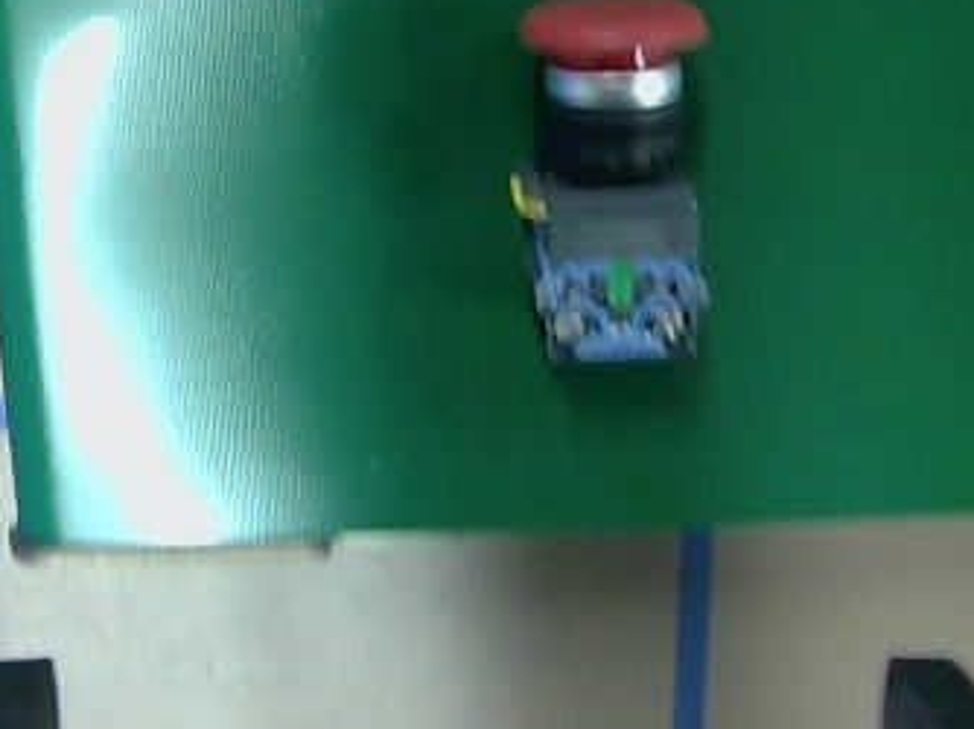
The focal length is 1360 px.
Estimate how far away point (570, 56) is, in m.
0.311
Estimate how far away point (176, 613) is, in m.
0.427
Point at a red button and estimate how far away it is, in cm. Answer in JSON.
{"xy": [599, 27], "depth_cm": 30.8}
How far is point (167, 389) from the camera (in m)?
0.341
